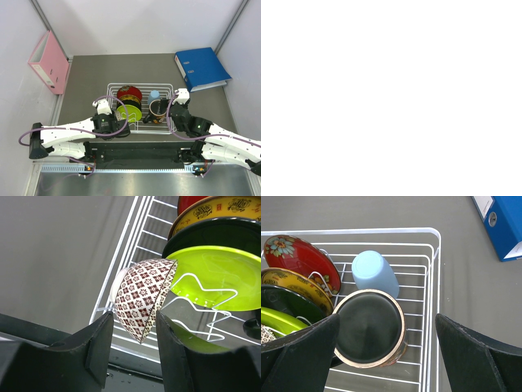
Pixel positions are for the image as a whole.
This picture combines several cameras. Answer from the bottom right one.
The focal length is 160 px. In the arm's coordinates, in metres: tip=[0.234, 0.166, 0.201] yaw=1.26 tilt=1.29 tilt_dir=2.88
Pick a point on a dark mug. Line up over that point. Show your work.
Dark mug: pixel (369, 326)
Going straight down, the gripper lands at: (395, 328)
Offset right in the image ≈ -0.032 m
Offset up in the image ≈ 0.002 m
Image right, in the arm's axes = (cos(yaw), sin(yaw)) = (cos(1.26), sin(1.26)) = (0.306, 0.952)
Image up, in the arm's axes = (-sin(yaw), cos(yaw)) = (-0.952, 0.306)
Move = offset right × image right + offset up × image up = -0.032 × (0.306, 0.952) + 0.002 × (-0.952, 0.306) = (-0.012, -0.030) m
New position = tip + move = (0.234, 0.166) + (-0.012, -0.030) = (0.222, 0.136) m
Length of the move = √((-0.012)² + (-0.030)²) = 0.032 m
Lined up to begin with (within 0.02 m)? 0.032 ≥ 0.02, so no
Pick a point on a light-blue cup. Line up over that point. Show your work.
Light-blue cup: pixel (374, 273)
Going straight down, the gripper lands at: (395, 328)
Offset right in the image ≈ -0.030 m
Offset up in the image ≈ 0.081 m
Image right, in the arm's axes = (cos(yaw), sin(yaw)) = (cos(1.26), sin(1.26)) = (0.306, 0.952)
Image up, in the arm's axes = (-sin(yaw), cos(yaw)) = (-0.952, 0.306)
Move = offset right × image right + offset up × image up = -0.030 × (0.306, 0.952) + 0.081 × (-0.952, 0.306) = (-0.086, -0.004) m
New position = tip + move = (0.234, 0.166) + (-0.086, -0.004) = (0.148, 0.162) m
Length of the move = √((-0.086)² + (-0.004)²) = 0.086 m
Lined up to begin with (within 0.02 m)? 0.086 ≥ 0.02, so no
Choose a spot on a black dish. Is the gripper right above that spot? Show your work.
Black dish: pixel (285, 306)
Going straight down, the gripper lands at: (395, 328)
Offset right in the image ≈ -0.190 m
Offset up in the image ≈ 0.049 m
Image right, in the arm's axes = (cos(yaw), sin(yaw)) = (cos(1.26), sin(1.26)) = (0.306, 0.952)
Image up, in the arm's axes = (-sin(yaw), cos(yaw)) = (-0.952, 0.306)
Move = offset right × image right + offset up × image up = -0.190 × (0.306, 0.952) + 0.049 × (-0.952, 0.306) = (-0.105, -0.166) m
New position = tip + move = (0.234, 0.166) + (-0.105, -0.166) = (0.129, 0.000) m
Length of the move = √((-0.105)² + (-0.166)²) = 0.196 m
Lined up (within 0.02 m)? 0.196 ≥ 0.02, so no
